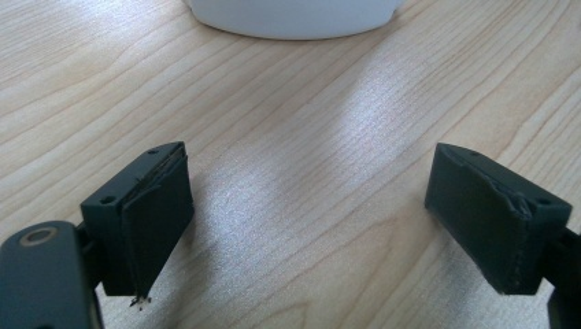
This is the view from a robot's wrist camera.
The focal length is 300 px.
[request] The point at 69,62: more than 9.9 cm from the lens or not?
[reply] yes
